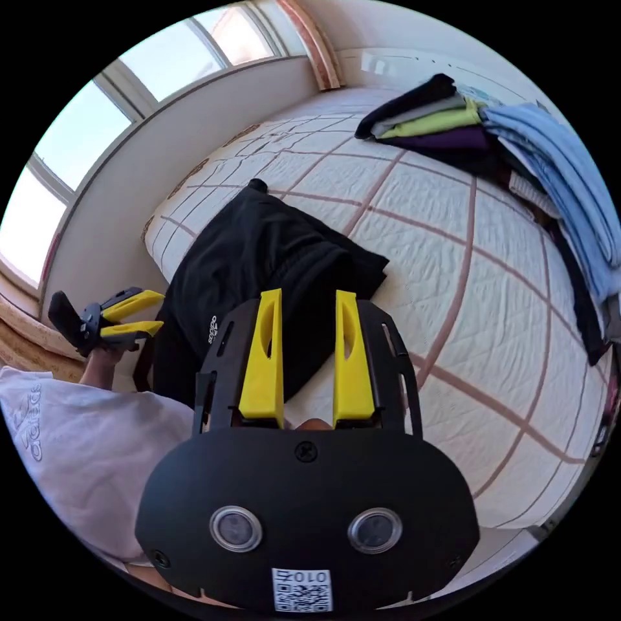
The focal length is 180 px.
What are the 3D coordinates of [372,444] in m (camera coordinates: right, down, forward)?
(0.019, 0.039, 0.046)

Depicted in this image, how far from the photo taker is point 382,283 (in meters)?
0.230

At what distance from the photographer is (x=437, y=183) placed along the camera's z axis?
25.9 cm

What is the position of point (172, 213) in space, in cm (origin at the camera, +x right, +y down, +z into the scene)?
(-62.3, -46.2, 58.6)

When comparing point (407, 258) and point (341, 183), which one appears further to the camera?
point (341, 183)

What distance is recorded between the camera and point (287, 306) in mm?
208

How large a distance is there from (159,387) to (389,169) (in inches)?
33.31

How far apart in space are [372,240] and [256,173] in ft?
1.554

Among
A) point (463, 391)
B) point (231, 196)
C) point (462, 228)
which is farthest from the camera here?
point (231, 196)

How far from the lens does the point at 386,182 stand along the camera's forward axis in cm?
29.2

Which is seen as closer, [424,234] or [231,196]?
[424,234]

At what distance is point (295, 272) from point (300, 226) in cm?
8.0

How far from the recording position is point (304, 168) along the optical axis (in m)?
0.382

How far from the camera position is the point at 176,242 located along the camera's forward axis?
1.520 feet

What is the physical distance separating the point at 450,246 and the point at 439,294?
0.091 metres

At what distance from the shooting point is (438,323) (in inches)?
7.54

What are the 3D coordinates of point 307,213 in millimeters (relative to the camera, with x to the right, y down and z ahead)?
(-7, -198, 313)

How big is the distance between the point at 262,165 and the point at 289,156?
0.097m

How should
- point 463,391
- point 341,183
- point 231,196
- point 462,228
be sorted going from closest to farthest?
point 463,391 → point 462,228 → point 341,183 → point 231,196

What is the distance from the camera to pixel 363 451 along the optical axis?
0.144 ft

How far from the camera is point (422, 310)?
203 mm

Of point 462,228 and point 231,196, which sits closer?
point 462,228

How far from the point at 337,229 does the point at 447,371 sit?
26.3 centimetres
